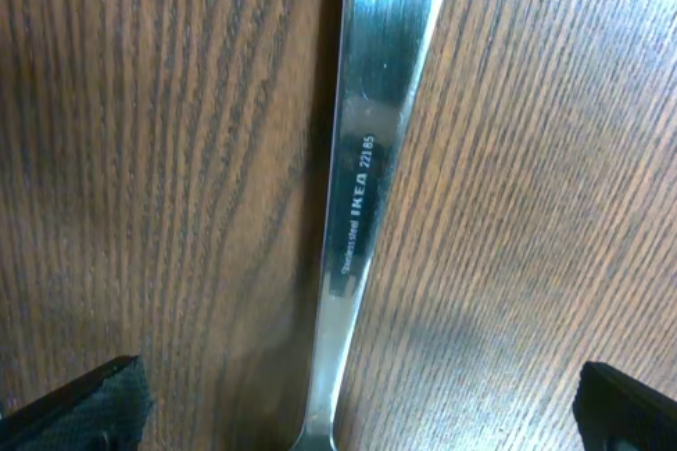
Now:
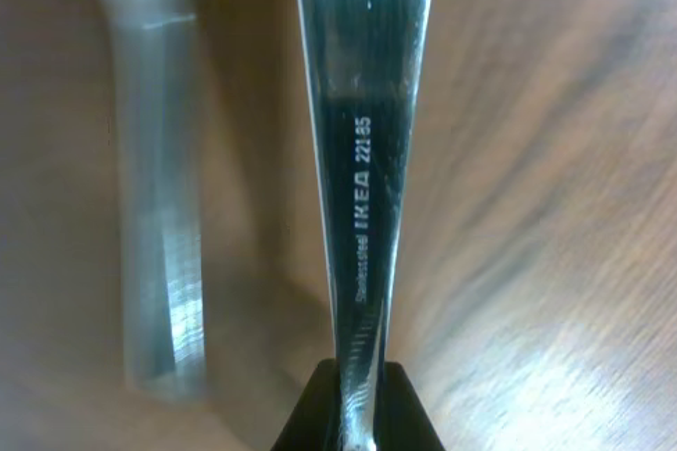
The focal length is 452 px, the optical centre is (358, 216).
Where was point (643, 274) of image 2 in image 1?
[403, 325]
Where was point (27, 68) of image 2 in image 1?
out of view
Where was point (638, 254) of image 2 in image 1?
[393, 309]
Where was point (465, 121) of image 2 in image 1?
[211, 208]
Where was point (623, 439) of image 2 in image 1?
out of view
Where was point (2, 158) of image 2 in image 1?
out of view
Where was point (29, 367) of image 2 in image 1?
out of view
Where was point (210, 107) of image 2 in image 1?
out of view
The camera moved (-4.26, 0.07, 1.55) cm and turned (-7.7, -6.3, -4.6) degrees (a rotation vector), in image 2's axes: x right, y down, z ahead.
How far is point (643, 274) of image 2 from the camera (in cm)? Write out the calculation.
In image 1: (403, 325)
Lens distortion: small
Corrected for the turn = (403, 325) rotated by (7.7, 6.3, 4.6) degrees = (446, 269)
Disparity in x = 446 − 643 = -197 px
Pixels from centre = 446 − 358 = 88 px
Depth = (focal length × move right − pixels from centre × move ahead) / disparity = (452 × (-4.26) − 88 × 1.55) / (-197) = (-1925.52 − 136.4) / (-197) = -2061.92 / (-197) = 10.5 cm
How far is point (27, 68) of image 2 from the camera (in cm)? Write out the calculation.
In image 1: out of view, so can't triangulate
Estimated depth ≈ 9.4 cm
